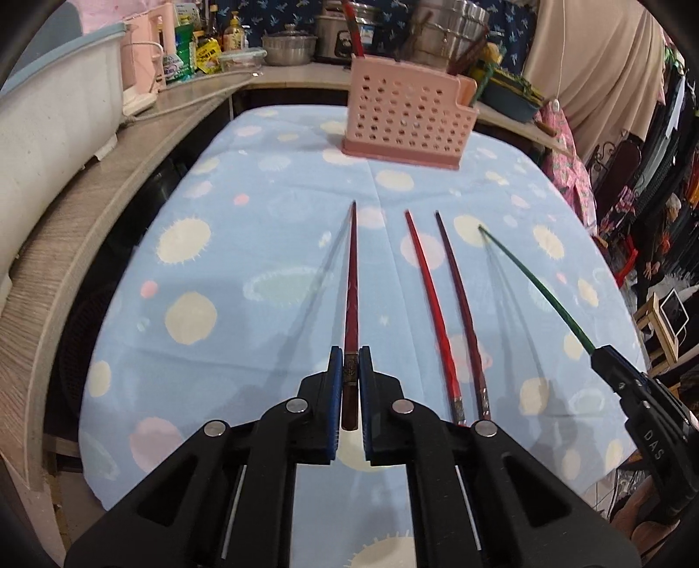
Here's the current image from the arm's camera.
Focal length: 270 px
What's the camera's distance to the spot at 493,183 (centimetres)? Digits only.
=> 36.4
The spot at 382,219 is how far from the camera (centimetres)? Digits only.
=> 27.4
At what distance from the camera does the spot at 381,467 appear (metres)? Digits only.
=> 0.143
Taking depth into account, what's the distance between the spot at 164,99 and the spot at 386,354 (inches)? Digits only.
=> 23.8
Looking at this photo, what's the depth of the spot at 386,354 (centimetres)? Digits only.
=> 19.1
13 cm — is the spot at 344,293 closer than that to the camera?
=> No.
